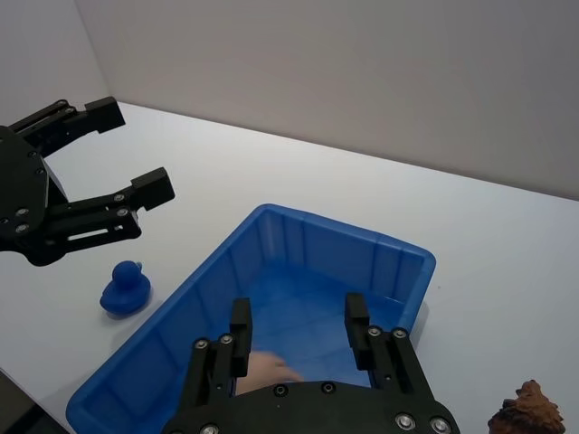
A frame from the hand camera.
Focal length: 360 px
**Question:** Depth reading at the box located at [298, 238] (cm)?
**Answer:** 36.0

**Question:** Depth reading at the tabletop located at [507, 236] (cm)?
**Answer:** 41.3

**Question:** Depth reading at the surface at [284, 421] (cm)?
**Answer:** 10.0

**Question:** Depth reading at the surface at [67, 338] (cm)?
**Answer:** 34.9

